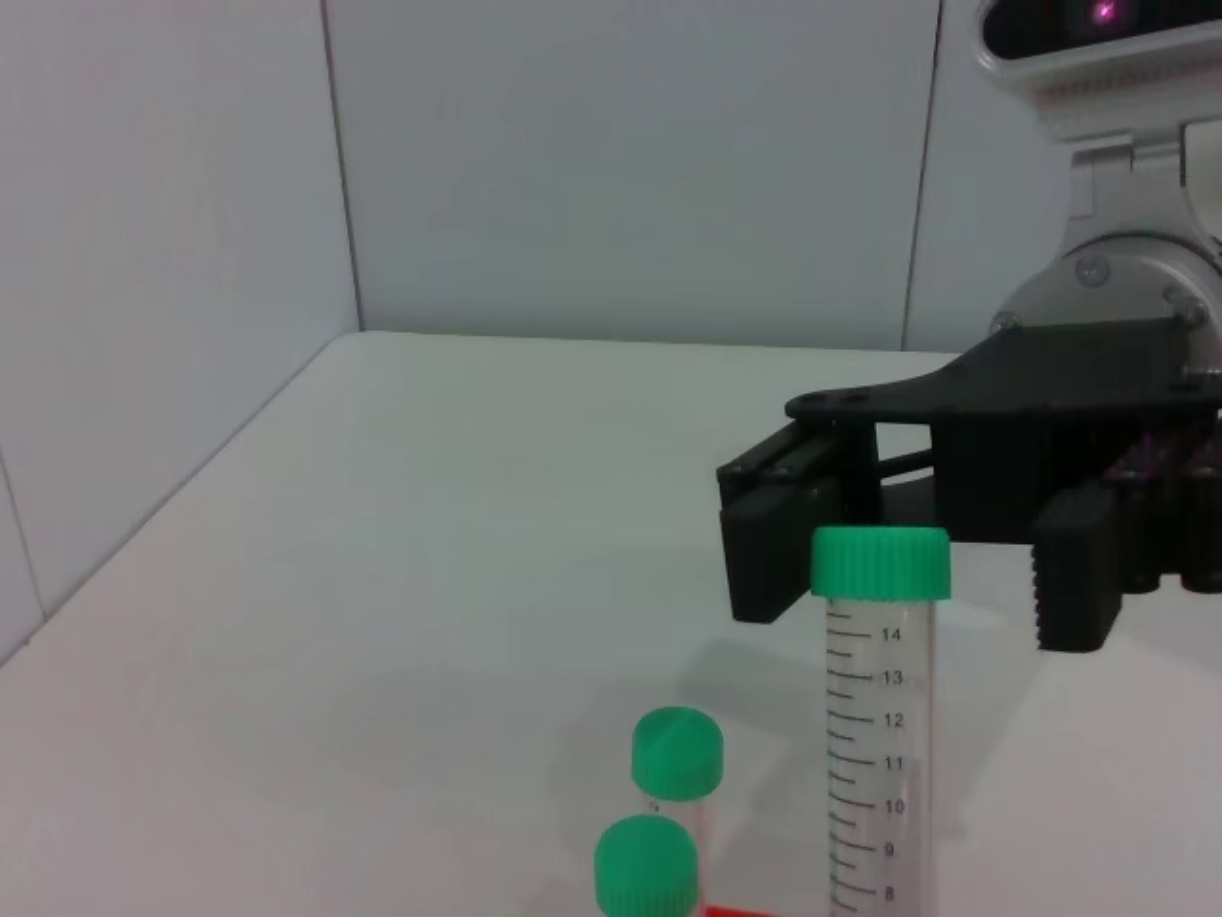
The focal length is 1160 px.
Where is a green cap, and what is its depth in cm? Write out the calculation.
Position in the image: (646, 874)
Edge pixels: (594, 866), (697, 866)
Size in the image = 697 - 594 = 103 px
True size ≈ 2.1 cm
Distance from the camera = focal length * true size / size in the image = 1160 * 2.1 / 103 = 23.7 cm
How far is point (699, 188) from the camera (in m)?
0.762
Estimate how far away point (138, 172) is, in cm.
54.8
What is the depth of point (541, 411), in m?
0.697
